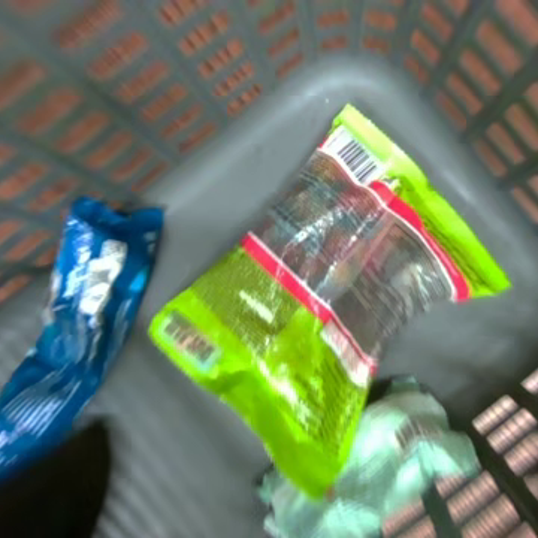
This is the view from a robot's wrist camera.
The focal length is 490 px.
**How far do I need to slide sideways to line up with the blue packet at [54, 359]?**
Maybe 163 mm left.

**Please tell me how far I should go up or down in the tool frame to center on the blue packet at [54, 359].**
For the arm to point straight at the blue packet at [54, 359], its up/down shift in the tool frame is 104 mm down.

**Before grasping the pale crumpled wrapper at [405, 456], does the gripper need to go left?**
no

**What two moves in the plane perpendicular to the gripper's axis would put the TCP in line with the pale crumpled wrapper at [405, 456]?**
You'd move 42 mm right and 123 mm down.

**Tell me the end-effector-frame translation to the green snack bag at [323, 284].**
Move 1 mm left, 55 mm down and 171 mm forward.

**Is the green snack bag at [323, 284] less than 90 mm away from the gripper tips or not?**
no

